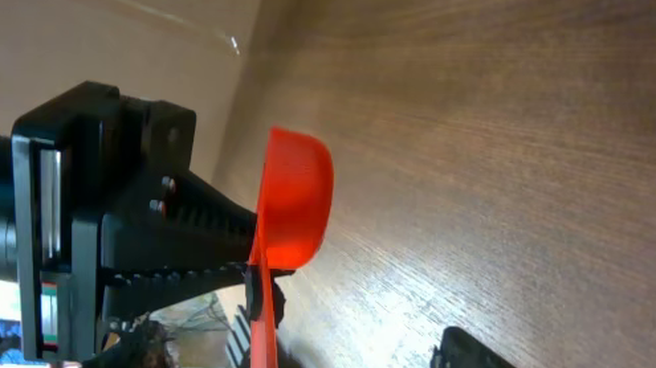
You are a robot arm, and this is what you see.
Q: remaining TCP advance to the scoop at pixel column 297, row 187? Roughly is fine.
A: 3 in
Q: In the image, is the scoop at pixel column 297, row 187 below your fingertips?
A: no
